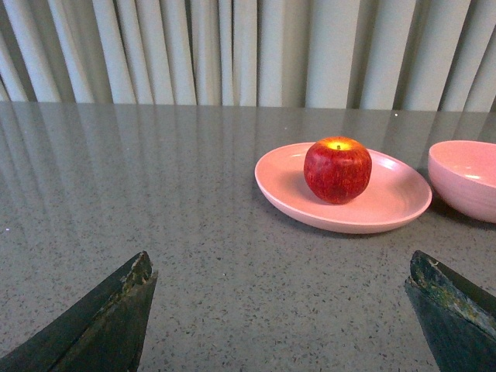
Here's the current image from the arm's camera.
Planning a pinch grasp: is the apple narrower than the 1 inch finger gap? Answer yes or no. No
